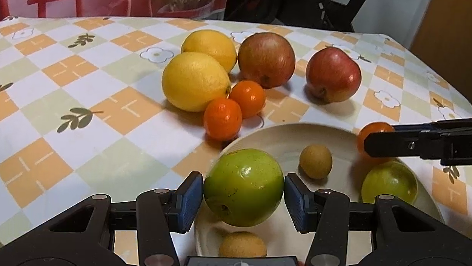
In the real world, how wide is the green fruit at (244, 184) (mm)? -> 41
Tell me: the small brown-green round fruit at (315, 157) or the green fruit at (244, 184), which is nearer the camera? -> green fruit
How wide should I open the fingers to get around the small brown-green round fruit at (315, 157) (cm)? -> 2.7
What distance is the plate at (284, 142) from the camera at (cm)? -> 23.9
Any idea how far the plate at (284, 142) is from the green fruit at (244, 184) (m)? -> 0.105
